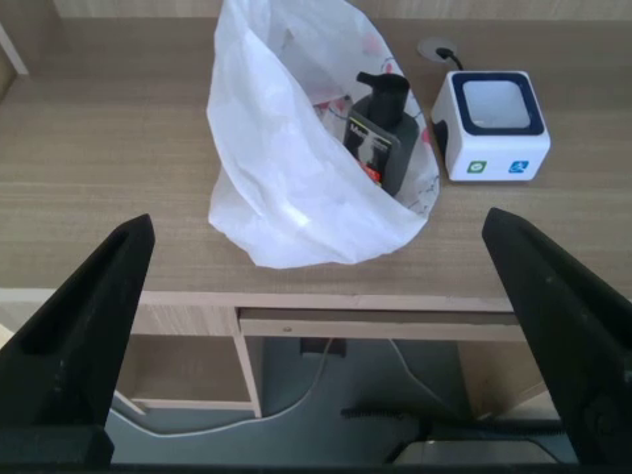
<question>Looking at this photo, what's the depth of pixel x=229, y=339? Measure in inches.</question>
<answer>~38.3 inches</answer>
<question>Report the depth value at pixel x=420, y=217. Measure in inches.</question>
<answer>~15.0 inches</answer>
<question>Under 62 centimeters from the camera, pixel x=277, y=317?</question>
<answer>yes</answer>
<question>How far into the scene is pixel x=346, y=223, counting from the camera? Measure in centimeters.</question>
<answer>~37.5 centimeters</answer>
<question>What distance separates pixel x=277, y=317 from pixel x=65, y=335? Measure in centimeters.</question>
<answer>~41.0 centimeters</answer>
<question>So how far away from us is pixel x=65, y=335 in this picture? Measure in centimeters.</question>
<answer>~8.5 centimeters</answer>
